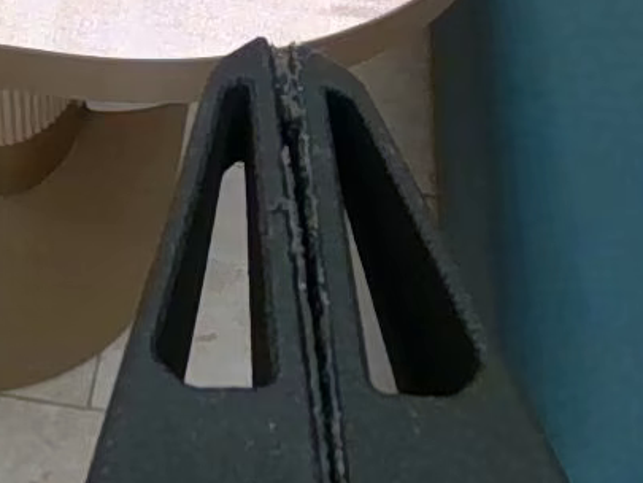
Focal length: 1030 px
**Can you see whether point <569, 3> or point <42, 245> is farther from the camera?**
point <42, 245>

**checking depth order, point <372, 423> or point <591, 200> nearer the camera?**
point <372, 423>

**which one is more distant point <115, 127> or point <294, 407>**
point <115, 127>

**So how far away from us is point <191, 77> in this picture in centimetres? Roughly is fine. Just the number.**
30

